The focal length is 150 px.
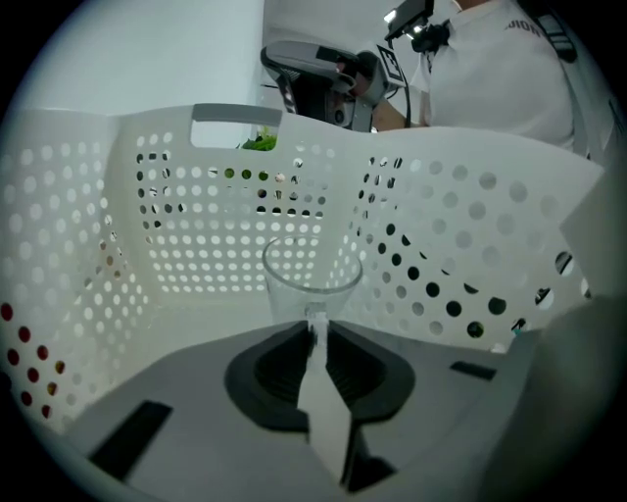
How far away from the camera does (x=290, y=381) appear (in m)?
0.07

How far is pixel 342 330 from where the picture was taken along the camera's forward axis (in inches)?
3.31

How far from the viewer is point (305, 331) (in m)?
0.09

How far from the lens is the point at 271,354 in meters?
0.06

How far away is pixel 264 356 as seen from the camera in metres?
0.06

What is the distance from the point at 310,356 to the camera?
9.5 centimetres

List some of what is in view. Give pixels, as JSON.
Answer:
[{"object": "white perforated basket", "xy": [186, 231]}, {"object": "clear cup", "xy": [312, 276]}]

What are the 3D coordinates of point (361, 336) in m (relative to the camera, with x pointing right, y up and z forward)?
(0.028, -0.050, 0.078)

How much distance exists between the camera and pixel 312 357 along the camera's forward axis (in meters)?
0.10

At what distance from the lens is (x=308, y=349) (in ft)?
0.31
